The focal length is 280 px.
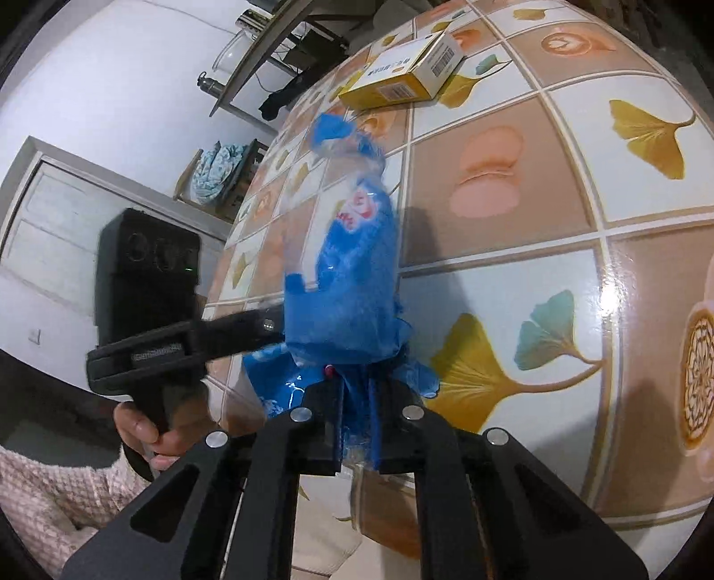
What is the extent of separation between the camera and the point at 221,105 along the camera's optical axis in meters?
0.99

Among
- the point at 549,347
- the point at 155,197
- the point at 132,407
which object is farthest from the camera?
the point at 155,197

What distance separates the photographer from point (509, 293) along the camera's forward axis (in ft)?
0.29

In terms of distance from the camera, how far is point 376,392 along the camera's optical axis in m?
0.08

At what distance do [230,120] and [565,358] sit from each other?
2.02 metres

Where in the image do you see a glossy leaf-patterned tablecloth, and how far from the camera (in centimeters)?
(536,250), 8.5 centimeters

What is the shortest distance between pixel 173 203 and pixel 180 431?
1779 mm

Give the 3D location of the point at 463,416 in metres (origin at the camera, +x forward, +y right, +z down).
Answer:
(0.087, 0.040, 0.044)

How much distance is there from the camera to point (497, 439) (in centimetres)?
5.7

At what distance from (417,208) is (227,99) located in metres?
1.36

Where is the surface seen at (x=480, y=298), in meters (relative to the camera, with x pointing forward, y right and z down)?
(0.098, 0.049, 0.001)

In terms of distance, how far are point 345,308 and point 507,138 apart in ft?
0.39

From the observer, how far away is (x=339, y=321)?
8.3 centimetres

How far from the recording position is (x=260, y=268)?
27.8 cm

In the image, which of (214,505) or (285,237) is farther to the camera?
(285,237)

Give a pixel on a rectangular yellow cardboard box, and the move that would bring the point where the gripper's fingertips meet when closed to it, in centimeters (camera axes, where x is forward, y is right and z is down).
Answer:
(404, 72), offset (1.7, 3.6, -19.6)

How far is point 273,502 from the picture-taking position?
4.2cm

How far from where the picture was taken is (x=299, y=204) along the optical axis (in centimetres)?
26.2

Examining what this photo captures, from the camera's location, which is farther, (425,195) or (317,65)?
(317,65)
